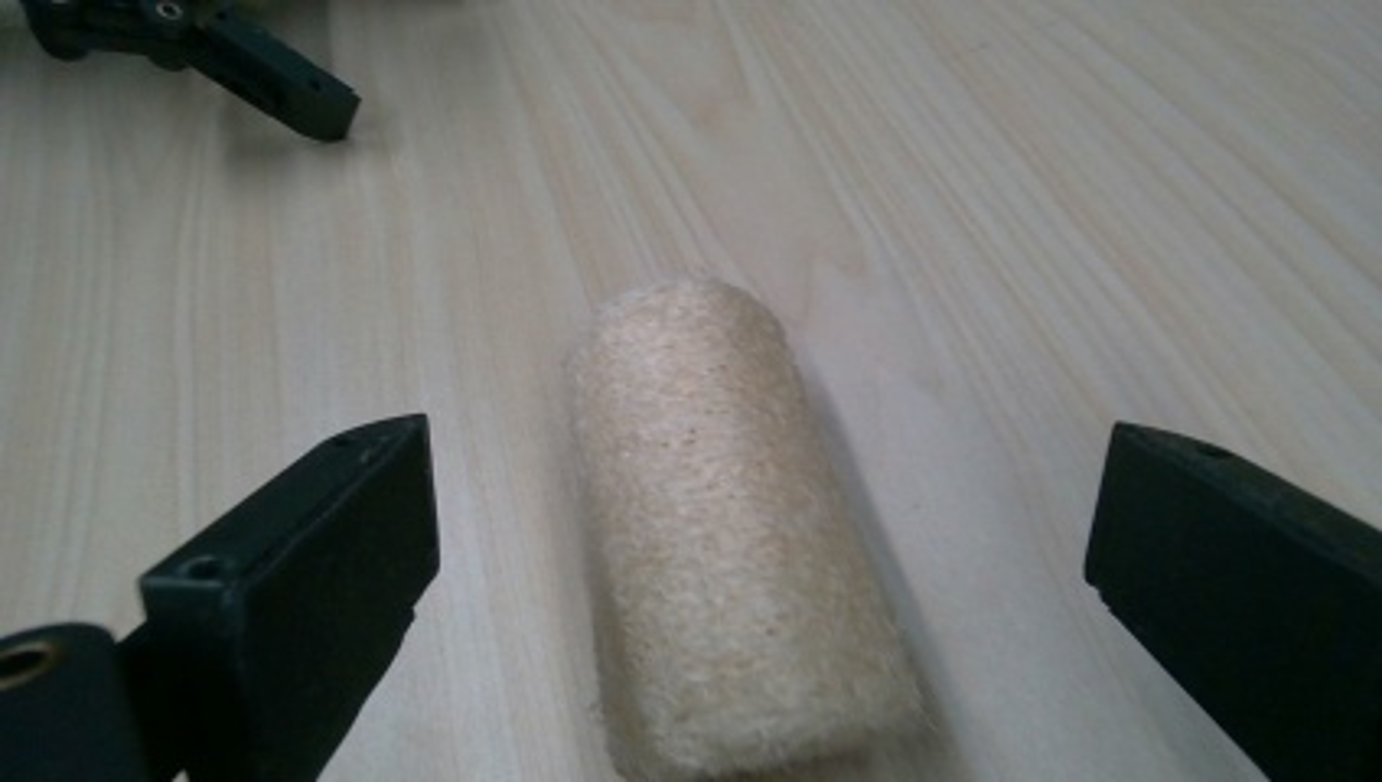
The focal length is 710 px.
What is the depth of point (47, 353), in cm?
19.3
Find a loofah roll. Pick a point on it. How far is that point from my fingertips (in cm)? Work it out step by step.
Where the fingertips would meet: pixel (745, 445), depth ≈ 11.2 cm
Loofah roll: pixel (754, 666), depth ≈ 9.5 cm
Forward = object depth - fingertip depth = 9.5 - 11.2 = -1.7 cm
Right of the fingertips ≈ 0.0 cm
Down from the fingertips ≈ 2.9 cm
Straight-line distance = √(forward² + right² + down²) = √((-1.7)² + 0.0² + 2.9²) = 3.4 cm
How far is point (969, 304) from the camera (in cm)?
17.8
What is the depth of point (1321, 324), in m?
0.168
